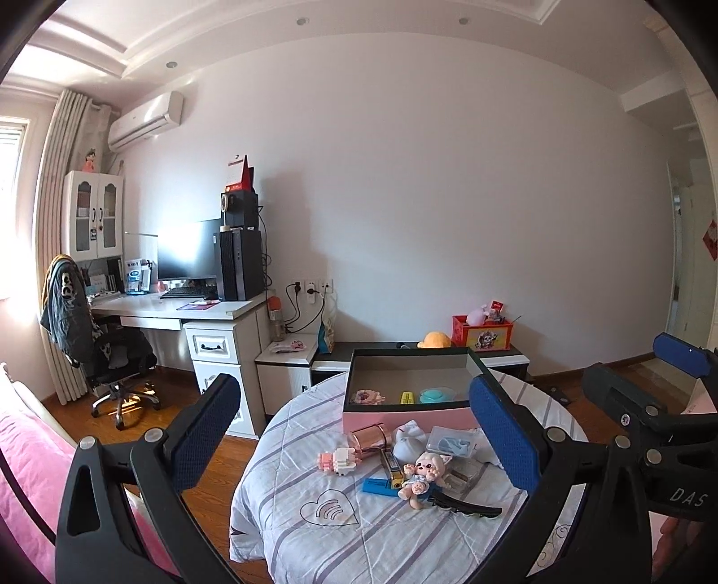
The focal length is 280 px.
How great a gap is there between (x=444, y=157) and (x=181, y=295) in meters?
1.83

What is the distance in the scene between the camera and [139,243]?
1.70 metres

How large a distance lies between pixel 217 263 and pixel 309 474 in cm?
123.7

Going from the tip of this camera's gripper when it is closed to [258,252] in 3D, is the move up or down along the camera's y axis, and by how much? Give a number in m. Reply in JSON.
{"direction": "up", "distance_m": 0.277}

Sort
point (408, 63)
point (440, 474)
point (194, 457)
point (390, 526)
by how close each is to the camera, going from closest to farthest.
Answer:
point (194, 457) → point (390, 526) → point (440, 474) → point (408, 63)

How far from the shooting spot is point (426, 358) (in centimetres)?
61.5

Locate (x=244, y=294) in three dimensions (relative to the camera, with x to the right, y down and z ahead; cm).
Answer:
(-55.5, -0.8, 134.4)

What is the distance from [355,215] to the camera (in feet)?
5.08

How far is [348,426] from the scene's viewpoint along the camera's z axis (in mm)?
407

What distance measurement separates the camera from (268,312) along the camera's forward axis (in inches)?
60.27

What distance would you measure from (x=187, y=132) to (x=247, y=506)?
7.326 feet

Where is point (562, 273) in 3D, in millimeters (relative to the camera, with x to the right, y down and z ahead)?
(1442, -150, 1500)

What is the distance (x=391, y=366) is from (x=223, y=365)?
0.92 metres

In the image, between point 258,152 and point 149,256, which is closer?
point 258,152

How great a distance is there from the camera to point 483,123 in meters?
1.39

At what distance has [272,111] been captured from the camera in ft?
4.81

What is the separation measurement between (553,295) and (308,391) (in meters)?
1.78

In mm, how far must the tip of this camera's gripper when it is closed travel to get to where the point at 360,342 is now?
1558

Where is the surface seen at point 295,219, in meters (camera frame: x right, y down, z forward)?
(-0.337, -0.452, 1.574)

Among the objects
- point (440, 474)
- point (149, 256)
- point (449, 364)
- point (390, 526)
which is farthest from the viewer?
point (149, 256)

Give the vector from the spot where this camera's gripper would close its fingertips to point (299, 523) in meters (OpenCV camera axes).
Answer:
(-0.060, 0.224, 0.100)

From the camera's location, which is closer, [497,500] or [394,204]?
[497,500]

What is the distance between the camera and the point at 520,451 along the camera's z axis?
0.06m

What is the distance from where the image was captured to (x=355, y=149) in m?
1.49

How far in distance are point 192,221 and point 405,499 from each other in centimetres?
194.2

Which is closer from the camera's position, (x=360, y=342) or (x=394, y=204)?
(x=394, y=204)

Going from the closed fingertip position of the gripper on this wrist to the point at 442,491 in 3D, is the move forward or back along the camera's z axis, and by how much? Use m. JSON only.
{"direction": "forward", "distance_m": 0.135}
